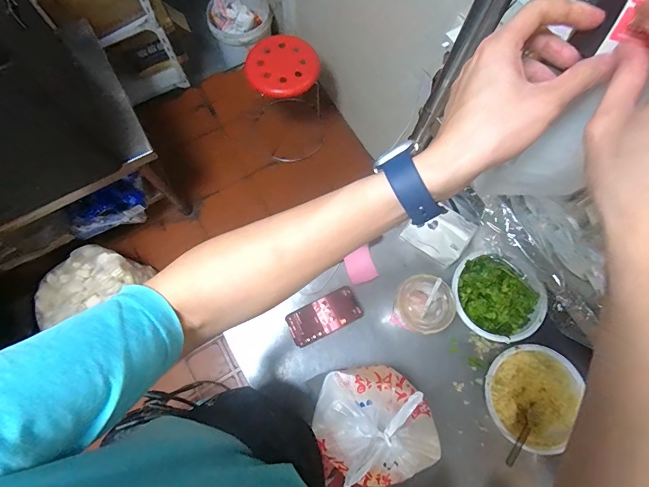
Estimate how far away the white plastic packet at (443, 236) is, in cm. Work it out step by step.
Opposite edges: (408, 223), (459, 257)
True size across the line of sight: about 12.6 cm
Size in pixels = sqrt((459 - 408)^2 + (257 - 223)^2) = 61 px
Focal length: about 350 px
Distance from the camera = focal length * true size / size in pixels = 350 * 12.6 / 61 = 72.3 cm
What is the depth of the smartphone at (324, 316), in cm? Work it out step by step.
Opposite edges: (291, 333), (357, 299)
True size across the line of sight: about 14.6 cm
Size in pixels = sqrt((357 - 291)^2 + (333 - 299)^2) = 74 px
Distance from the camera = focal length * true size / size in pixels = 350 * 14.6 / 74 = 69.1 cm
